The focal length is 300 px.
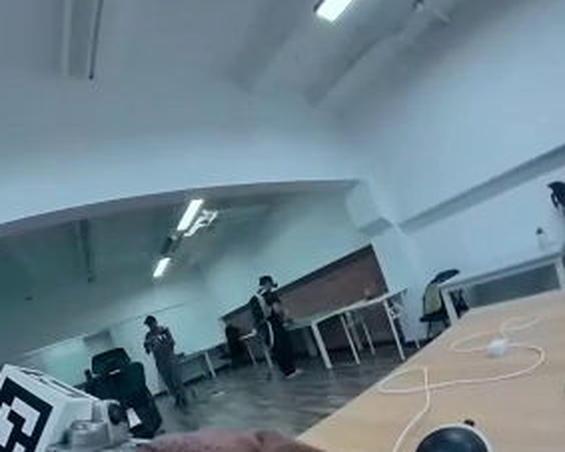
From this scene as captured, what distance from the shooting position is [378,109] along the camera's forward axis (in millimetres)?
3549

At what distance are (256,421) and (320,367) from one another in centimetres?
164.5

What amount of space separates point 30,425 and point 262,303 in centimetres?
452.4

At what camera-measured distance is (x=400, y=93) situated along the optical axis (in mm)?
3323

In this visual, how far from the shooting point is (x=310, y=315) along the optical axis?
4762 mm

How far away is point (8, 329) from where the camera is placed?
3.798 meters

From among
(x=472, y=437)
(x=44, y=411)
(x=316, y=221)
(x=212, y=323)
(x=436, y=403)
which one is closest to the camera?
(x=44, y=411)

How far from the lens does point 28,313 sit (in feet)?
13.455

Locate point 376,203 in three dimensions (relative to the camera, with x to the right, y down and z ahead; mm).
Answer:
(1072, -285, 3512)

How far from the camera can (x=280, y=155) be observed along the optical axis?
304.3cm

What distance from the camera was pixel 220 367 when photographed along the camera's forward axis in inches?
200.49

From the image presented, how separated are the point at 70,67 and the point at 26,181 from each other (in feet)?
3.506

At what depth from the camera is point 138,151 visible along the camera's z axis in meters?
2.253

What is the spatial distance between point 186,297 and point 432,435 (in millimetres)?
5738

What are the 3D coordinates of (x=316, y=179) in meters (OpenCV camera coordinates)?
(0.346, -0.482, 3.178)

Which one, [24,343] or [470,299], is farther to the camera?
[24,343]

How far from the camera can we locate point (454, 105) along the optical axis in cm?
292.2

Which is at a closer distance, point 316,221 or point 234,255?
point 316,221

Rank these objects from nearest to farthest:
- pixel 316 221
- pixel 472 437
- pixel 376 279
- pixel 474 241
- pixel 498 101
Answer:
pixel 472 437, pixel 498 101, pixel 474 241, pixel 376 279, pixel 316 221

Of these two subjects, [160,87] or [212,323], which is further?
[212,323]

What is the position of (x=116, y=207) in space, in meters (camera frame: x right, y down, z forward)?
(-1.215, -0.191, 2.093)

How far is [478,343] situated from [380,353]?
3314mm

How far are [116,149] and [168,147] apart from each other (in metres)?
0.415
